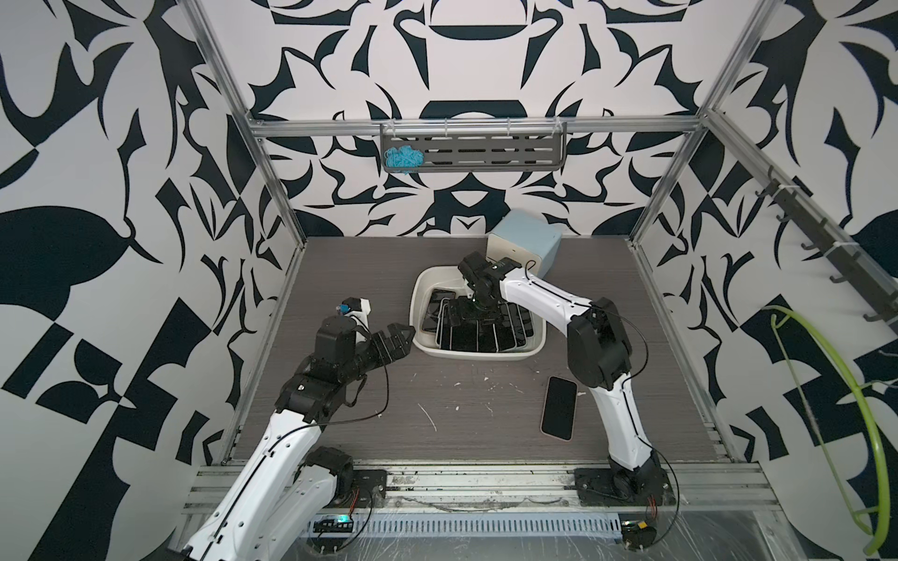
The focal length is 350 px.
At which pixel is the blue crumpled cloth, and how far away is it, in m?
(405, 159), 0.922 m
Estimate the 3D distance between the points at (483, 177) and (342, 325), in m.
0.695
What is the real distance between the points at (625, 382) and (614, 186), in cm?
73.6
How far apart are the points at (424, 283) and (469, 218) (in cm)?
31.5
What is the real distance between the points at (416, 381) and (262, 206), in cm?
67.5
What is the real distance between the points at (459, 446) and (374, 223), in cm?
75.8
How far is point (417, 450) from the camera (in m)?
0.805
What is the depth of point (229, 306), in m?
0.898
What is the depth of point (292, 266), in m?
1.215
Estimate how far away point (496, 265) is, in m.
0.734
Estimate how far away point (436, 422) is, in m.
0.845
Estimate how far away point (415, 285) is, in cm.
100.0
